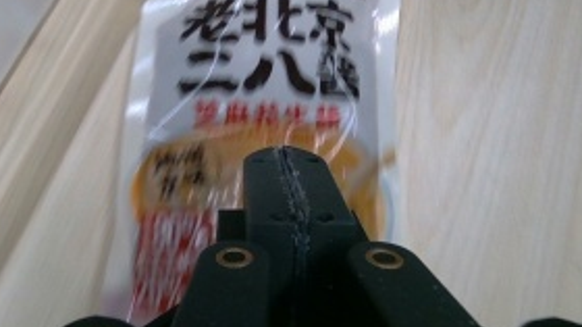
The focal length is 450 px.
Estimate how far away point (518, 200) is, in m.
0.153
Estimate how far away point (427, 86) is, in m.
0.163
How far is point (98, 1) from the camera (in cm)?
16.6
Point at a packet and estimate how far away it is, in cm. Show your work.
Position in the image: (265, 59)
Edge pixels: (127, 113), (396, 143)
Size in the image = √((396 − 127)² + (143 − 113)²) = 271 px
Real size ≈ 9.3 cm
Distance = focal length × real size ÷ size in the image = 450 × 9.3 ÷ 271 = 15.4 cm
